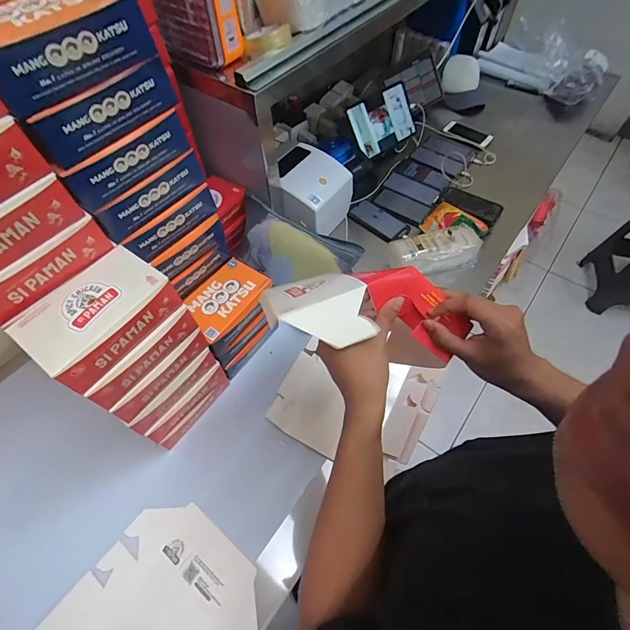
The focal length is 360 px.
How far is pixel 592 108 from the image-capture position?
4.187 feet

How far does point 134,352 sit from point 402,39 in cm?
138.6

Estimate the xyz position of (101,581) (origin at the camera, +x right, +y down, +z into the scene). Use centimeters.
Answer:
(-36.4, 45.5, 62.0)

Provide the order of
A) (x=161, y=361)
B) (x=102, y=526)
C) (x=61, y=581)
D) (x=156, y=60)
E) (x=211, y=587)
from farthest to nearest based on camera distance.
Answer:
(x=102, y=526) → (x=61, y=581) → (x=211, y=587) → (x=161, y=361) → (x=156, y=60)

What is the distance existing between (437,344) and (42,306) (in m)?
0.496

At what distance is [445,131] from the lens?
1.215 meters

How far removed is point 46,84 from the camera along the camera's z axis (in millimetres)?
373

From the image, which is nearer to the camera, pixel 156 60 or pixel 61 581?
pixel 156 60

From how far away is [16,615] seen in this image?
677 mm

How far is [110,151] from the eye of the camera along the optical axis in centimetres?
45.3

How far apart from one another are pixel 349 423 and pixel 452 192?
90.5 cm

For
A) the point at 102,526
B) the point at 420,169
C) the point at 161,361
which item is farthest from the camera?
the point at 420,169

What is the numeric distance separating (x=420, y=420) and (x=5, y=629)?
0.853m

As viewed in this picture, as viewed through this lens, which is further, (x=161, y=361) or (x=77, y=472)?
(x=77, y=472)

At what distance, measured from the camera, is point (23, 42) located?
0.344 metres

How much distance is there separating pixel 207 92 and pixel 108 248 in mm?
403

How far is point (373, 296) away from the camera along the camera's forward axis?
423 millimetres

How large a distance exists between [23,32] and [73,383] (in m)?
0.368

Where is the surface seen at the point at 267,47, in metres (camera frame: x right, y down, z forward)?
(-0.091, -0.518, 0.703)

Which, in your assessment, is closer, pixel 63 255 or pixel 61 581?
pixel 63 255

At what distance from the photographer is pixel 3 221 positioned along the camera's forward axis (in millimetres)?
400

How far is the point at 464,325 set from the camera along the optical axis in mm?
429

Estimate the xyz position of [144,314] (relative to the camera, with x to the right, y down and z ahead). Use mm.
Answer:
(-226, 0, 482)
